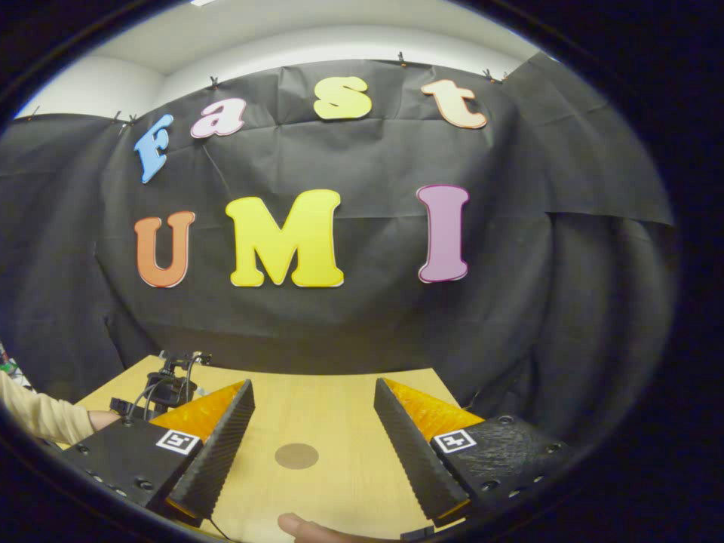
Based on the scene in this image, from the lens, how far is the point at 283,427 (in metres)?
0.473

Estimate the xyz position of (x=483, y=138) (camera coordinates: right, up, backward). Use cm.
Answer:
(48.6, 55.4, -69.1)

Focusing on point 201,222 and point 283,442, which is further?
point 201,222

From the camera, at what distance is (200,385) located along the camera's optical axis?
1.877ft

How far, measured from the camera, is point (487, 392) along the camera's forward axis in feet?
2.485

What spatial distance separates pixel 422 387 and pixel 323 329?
38.4 cm

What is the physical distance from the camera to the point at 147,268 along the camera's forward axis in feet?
2.132

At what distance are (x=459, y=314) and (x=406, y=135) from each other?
68.7 cm

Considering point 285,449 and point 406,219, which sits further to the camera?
point 406,219

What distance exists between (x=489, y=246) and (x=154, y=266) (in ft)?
3.866

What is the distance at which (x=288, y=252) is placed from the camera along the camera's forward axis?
0.691 m

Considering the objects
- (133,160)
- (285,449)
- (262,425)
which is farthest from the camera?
(133,160)

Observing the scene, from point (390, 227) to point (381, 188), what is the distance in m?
0.141

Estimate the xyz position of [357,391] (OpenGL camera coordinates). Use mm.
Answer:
(0, -415, -665)

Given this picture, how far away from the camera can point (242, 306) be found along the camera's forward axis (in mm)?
682

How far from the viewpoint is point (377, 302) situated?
70.7 cm

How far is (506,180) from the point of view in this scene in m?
0.701
